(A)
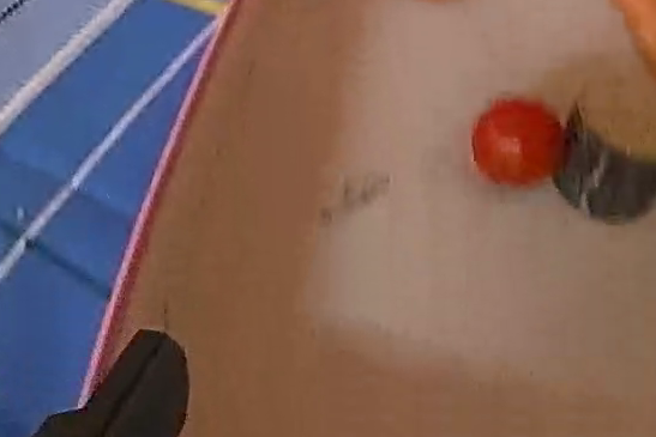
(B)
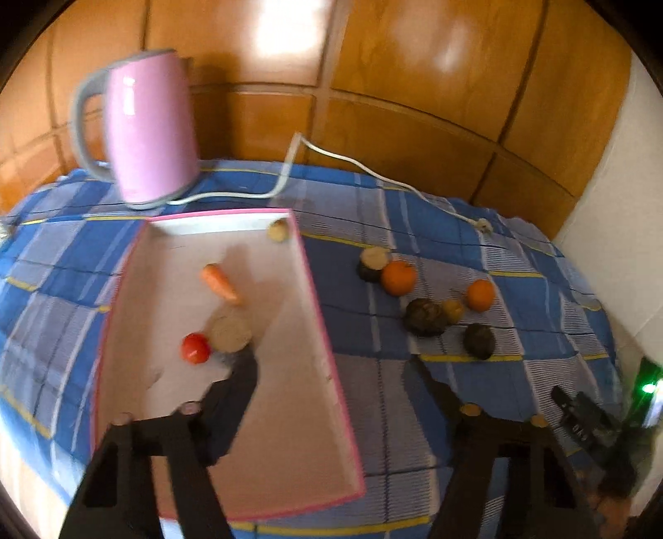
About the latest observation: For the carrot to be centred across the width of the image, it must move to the right.
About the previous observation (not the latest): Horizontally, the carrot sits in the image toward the right.
